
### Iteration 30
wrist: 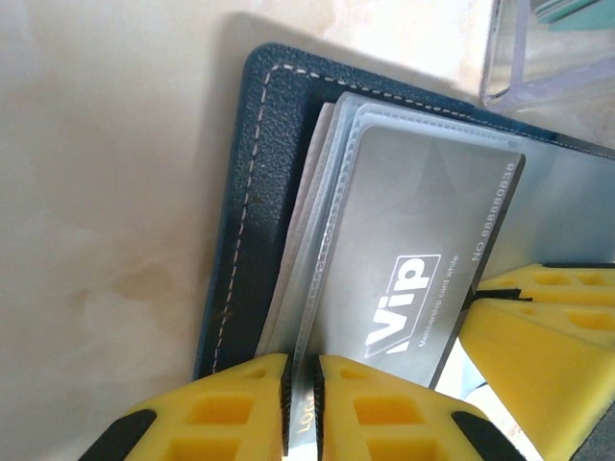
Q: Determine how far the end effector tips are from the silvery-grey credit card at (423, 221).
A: Something like 4.7 cm.
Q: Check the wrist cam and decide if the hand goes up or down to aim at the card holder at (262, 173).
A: Up from the camera's view.

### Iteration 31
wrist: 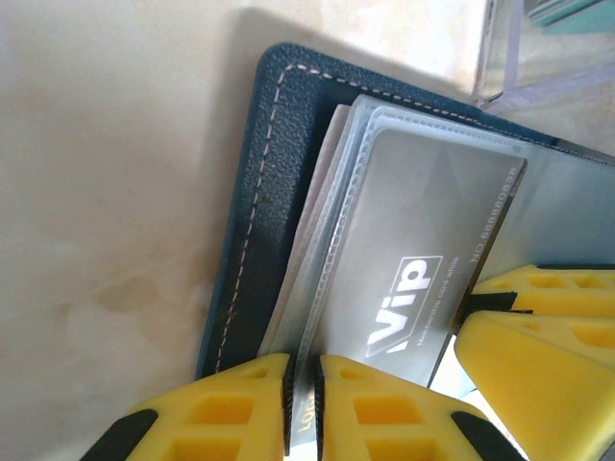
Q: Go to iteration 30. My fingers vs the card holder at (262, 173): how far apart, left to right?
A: 0.8 cm to the left, approximately.
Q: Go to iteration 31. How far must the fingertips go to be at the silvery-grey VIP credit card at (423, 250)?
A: 4.2 cm, roughly.
